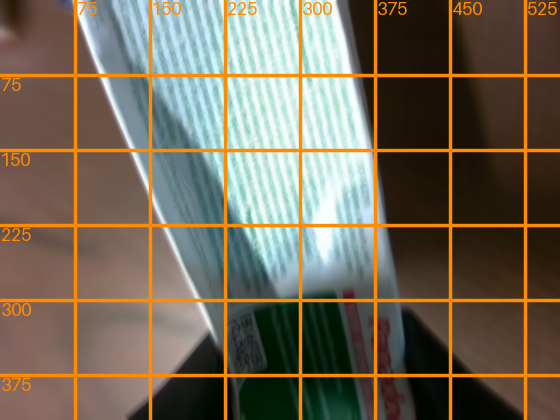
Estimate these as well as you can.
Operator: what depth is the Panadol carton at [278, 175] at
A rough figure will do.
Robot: Roughly 8 centimeters.
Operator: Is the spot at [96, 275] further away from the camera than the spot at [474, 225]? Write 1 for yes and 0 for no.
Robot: 1
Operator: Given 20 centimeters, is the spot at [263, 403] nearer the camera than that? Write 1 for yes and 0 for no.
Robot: 1
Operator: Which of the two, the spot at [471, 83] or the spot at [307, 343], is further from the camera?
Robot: The farther one is the spot at [471, 83].
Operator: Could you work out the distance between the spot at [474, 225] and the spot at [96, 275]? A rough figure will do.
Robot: Roughly 16 centimeters.
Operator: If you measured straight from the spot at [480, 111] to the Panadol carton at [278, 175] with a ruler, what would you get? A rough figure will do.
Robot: It's about 9 centimeters.
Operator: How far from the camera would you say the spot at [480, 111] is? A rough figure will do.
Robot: Approximately 13 centimeters.
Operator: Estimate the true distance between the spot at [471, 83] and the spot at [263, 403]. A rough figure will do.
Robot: Roughly 12 centimeters in a straight line.
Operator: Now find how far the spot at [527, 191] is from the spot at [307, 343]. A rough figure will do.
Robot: Just about 10 centimeters.
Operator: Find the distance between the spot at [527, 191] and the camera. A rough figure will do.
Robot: Somewhere near 12 centimeters.
